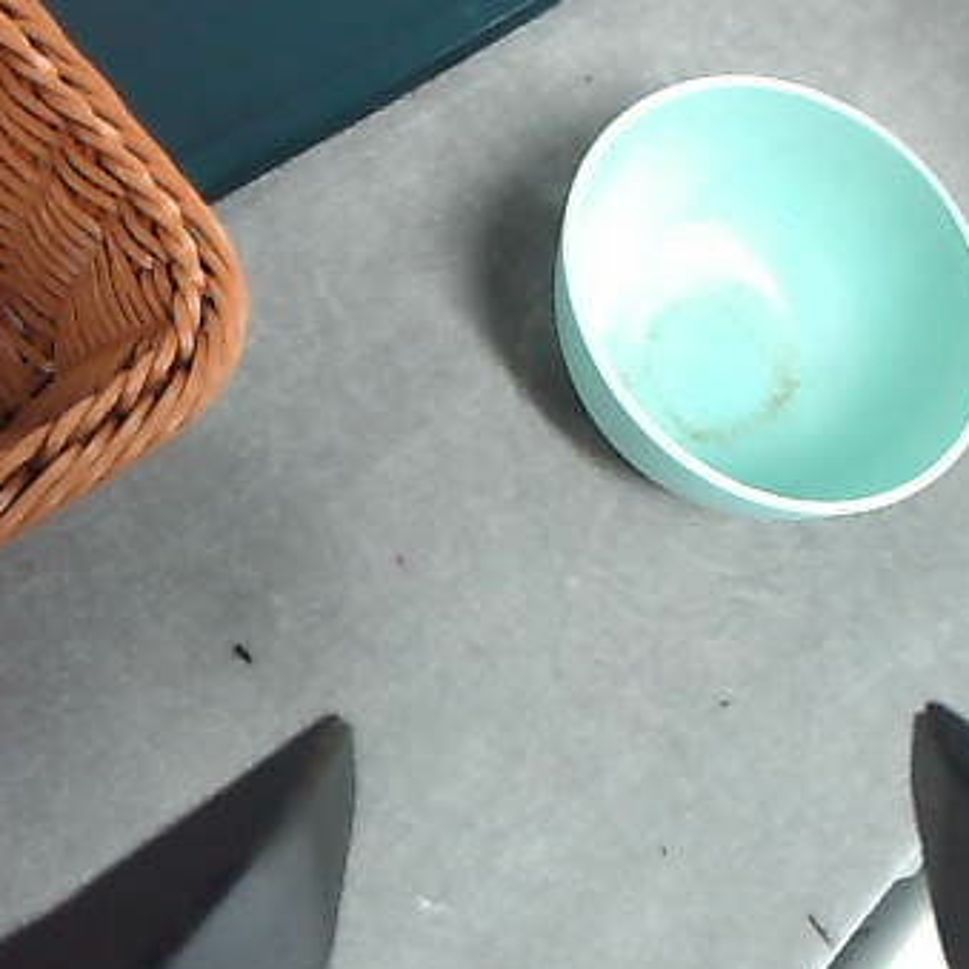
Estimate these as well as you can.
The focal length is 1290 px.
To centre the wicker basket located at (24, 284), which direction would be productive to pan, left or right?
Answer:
Left.
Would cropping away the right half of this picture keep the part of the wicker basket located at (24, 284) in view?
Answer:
Yes.
